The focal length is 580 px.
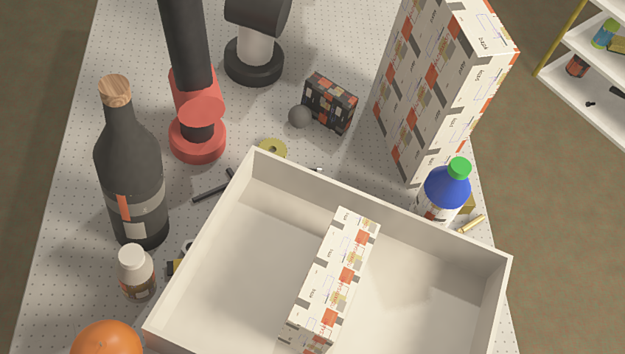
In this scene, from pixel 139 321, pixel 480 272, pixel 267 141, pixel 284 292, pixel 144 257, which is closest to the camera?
pixel 144 257

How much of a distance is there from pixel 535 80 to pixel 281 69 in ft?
4.843

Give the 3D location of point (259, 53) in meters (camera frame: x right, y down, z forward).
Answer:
(-0.089, -0.205, 0.959)

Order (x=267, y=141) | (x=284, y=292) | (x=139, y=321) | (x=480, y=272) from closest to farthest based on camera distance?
(x=139, y=321) < (x=284, y=292) < (x=480, y=272) < (x=267, y=141)

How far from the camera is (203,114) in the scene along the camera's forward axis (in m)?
0.807

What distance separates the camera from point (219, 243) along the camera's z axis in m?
0.826

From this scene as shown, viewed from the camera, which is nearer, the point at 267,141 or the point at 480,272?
the point at 480,272

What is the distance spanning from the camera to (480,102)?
2.526 ft

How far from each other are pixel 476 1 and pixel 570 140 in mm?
1458

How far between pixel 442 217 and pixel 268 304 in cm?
27.5

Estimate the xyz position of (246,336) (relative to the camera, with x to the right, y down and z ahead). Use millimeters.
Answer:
(-87, 209, 758)

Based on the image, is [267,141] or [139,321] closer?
[139,321]

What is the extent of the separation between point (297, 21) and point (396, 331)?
0.619 m

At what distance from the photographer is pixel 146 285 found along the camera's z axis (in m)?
0.728

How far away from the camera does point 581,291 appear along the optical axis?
169.4 cm

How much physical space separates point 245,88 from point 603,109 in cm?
162.6

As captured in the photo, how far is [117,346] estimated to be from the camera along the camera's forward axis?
659mm

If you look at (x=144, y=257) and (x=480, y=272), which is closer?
(x=144, y=257)

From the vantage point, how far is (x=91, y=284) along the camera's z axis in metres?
0.769

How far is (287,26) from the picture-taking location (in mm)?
1097

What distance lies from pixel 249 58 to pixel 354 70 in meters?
0.205

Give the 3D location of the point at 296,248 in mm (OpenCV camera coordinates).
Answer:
(-23, 104, 839)

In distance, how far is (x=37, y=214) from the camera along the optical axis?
5.157 ft
